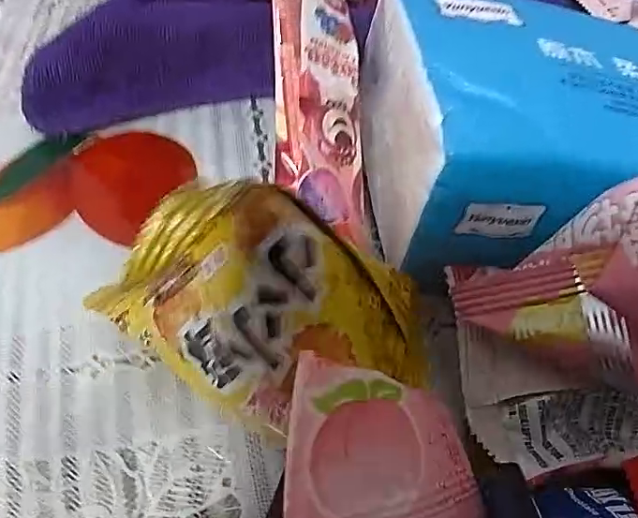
(1) Let me know the depth of the pink peach packet located at (377, 496). Tell me briefly.
Solution: The pink peach packet located at (377, 496) sits about 8.9 centimeters away.
(2) Estimate the camera's range to the surface at (617, 50). Tell me briefly.
Solution: It's about 16.3 centimeters away.
(3) From the camera, how far is the surface at (309, 484)? Tell me briefly.
Solution: I'd say 8.6 centimeters.
(4) How far off is the yellow packet located at (260, 303) from whoever took this picture? Tell me briefly.
Solution: It's roughly 10.6 centimeters from the lens.
(5) How far away does the surface at (476, 333) sit from the point where this was shot? Tell me briefly.
Solution: 14.3 centimeters, roughly.
